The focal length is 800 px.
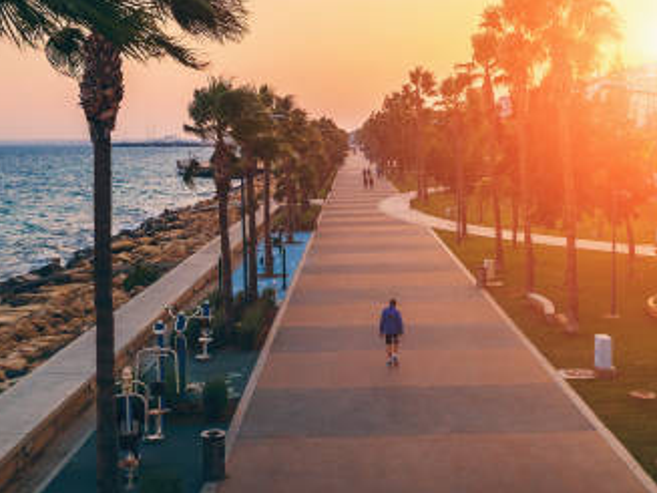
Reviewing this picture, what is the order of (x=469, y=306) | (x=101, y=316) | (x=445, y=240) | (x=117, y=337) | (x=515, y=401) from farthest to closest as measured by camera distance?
1. (x=445, y=240)
2. (x=469, y=306)
3. (x=117, y=337)
4. (x=515, y=401)
5. (x=101, y=316)

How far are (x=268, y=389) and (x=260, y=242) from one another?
94.4 feet

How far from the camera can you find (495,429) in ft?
50.9

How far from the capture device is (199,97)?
77.6ft

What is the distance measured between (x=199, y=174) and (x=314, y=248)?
19.1m

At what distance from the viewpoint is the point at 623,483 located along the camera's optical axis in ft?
42.6

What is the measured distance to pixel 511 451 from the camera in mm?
14402

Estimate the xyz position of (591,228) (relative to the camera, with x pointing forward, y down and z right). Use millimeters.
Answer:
(49652, -1144, 16598)

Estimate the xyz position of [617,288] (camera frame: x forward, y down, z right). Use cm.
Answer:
(2965, 157, 1084)

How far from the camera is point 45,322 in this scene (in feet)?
101

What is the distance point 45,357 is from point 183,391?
31.6 ft

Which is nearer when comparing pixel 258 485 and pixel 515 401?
pixel 258 485

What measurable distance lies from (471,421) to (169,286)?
17798mm

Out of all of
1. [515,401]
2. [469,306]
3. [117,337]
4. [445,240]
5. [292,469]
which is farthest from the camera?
[445,240]

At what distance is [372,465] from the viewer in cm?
1394

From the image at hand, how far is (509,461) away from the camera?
45.7 ft

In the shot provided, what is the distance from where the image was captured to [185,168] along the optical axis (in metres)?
26.3

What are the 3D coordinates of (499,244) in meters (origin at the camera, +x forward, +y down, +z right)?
(33.46, -0.10, 7.22)

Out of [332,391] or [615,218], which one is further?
[615,218]

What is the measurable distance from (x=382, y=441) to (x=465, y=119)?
5507 centimetres

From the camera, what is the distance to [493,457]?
14144 millimetres

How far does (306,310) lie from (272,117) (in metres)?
6.63

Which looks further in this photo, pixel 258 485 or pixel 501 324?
pixel 501 324
